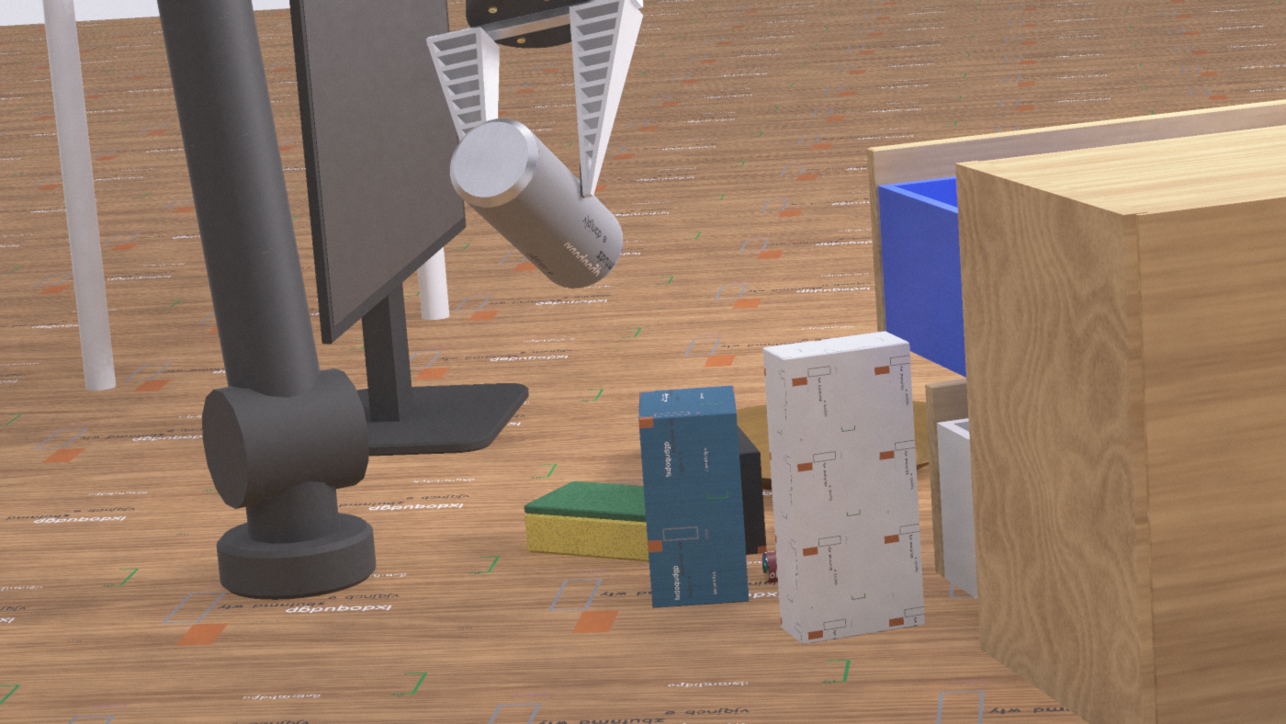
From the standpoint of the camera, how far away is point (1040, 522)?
1.790 meters

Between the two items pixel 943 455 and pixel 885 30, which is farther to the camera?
pixel 885 30

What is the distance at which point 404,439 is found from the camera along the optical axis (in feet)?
8.341

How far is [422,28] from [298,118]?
6.979 feet

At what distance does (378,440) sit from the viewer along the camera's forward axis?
254.6 cm

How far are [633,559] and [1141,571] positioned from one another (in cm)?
56.9

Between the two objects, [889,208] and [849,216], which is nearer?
[889,208]

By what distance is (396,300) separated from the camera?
8.583 ft

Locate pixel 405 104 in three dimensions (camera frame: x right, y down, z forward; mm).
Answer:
(-204, -221, 2635)

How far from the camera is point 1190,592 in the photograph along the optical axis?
1.675m

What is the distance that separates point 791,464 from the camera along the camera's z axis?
1.920 meters

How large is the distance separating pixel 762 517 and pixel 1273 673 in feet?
1.741

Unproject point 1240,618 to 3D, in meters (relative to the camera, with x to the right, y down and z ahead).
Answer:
(0.328, 0.141, 1.687)

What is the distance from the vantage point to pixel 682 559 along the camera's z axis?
2040mm

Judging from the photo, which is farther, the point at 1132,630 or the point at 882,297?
the point at 882,297

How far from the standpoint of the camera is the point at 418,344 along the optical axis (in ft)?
9.787

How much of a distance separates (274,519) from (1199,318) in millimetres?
756
